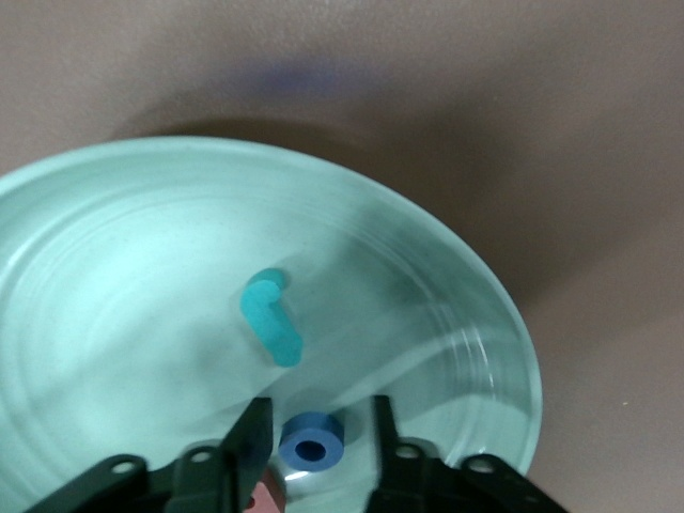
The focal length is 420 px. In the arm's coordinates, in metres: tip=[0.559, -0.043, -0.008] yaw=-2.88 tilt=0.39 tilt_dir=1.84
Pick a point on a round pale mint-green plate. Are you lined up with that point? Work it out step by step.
Round pale mint-green plate: pixel (134, 241)
Where the gripper would land: (319, 417)
Offset right in the picture: about -0.048 m
Offset up in the picture: about 0.082 m
Picture right, in the arm's axes = (cos(yaw), sin(yaw)) = (cos(-2.88), sin(-2.88)) = (-0.966, -0.259)
Picture up, in the arm's axes = (-sin(yaw), cos(yaw)) = (0.259, -0.966)
Move = offset right * picture right + offset up * picture up = -0.048 * (-0.966, -0.259) + 0.082 * (0.259, -0.966) = (0.068, -0.067) m
New position = tip + move = (0.559, -0.043) + (0.068, -0.067) = (0.627, -0.110) m
Length of the move = sqrt(0.068^2 + (-0.067)^2) = 0.095 m
Lined up (within 0.02 m)? 0.095 >= 0.02, so no
